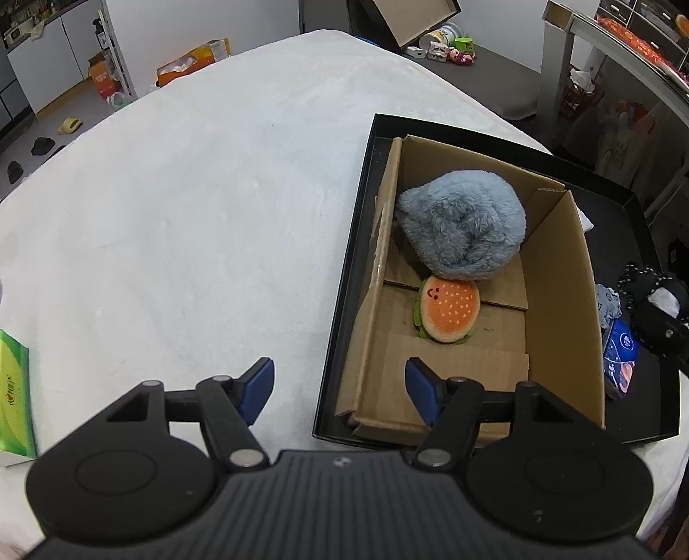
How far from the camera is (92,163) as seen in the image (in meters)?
0.353

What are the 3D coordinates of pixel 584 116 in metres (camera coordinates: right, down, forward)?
(0.651, -0.457, 0.572)

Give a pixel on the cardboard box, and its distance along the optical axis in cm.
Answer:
[560,302], 19.7 cm

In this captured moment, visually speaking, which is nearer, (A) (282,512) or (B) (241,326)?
(A) (282,512)

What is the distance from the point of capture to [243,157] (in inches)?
13.30

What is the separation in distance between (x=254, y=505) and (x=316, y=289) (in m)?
0.218

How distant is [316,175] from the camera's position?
0.321m

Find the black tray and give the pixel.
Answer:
(345, 302)

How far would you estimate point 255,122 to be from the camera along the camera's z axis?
0.373 m

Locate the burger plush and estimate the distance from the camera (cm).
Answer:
(448, 315), 22.1 cm

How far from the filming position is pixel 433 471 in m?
0.056

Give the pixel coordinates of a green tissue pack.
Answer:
(15, 396)

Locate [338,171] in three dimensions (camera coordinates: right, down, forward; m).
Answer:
(-0.002, -0.123, 0.324)

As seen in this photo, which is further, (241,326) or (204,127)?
(204,127)

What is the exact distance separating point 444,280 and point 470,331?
0.048m

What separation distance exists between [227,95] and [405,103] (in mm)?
272

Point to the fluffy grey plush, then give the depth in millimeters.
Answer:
[463,228], 196 millimeters

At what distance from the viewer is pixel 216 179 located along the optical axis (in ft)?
1.055

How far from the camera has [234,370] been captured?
0.742 feet

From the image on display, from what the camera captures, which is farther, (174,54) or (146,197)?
(174,54)

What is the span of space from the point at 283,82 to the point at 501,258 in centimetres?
43.3

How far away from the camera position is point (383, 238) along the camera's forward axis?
0.169m
